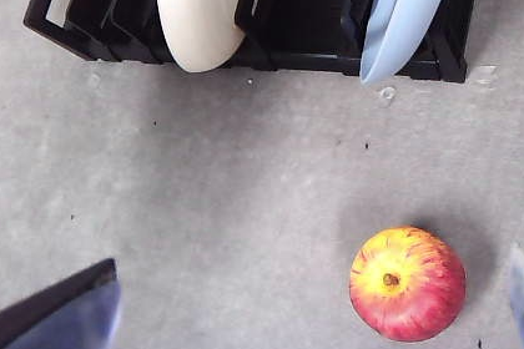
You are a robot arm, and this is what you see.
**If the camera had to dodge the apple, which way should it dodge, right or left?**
left

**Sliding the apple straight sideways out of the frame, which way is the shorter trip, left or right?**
right

